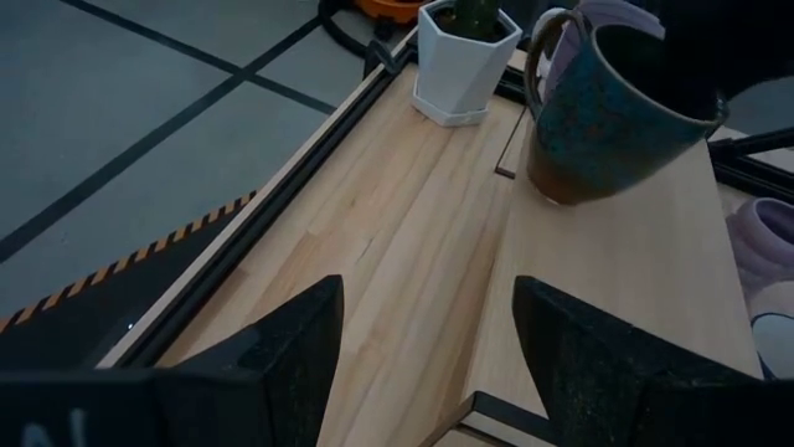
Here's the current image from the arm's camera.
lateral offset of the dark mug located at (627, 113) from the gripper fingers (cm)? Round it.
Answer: 13 cm to the right.
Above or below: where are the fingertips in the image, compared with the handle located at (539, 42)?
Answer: Below.
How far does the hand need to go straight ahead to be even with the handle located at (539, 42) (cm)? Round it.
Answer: 25 cm.
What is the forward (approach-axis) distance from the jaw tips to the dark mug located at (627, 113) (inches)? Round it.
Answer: 6 in.
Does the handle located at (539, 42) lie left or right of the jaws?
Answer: Right.
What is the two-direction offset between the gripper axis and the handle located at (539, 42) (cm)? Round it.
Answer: 10 cm to the right / 8 cm up.
